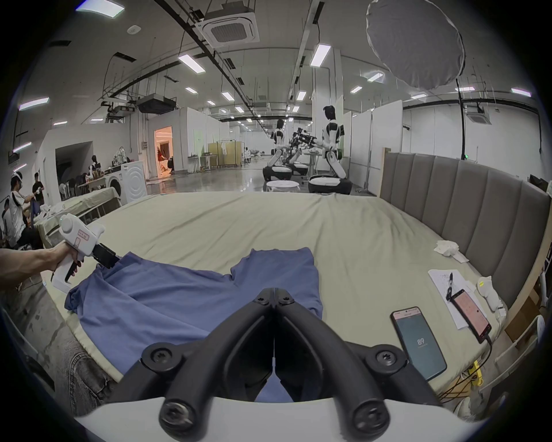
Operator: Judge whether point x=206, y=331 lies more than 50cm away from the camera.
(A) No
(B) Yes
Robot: A
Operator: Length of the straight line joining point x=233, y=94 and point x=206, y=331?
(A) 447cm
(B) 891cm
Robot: B
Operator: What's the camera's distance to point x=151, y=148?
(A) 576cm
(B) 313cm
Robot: A
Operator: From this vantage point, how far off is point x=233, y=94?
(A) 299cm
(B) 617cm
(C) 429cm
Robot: B
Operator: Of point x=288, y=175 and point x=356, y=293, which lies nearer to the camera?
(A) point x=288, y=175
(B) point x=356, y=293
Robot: B
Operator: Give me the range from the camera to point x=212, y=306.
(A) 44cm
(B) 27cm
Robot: B
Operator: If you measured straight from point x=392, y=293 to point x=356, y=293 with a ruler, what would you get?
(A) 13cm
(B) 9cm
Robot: B
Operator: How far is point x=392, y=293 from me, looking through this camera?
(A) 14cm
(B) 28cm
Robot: B
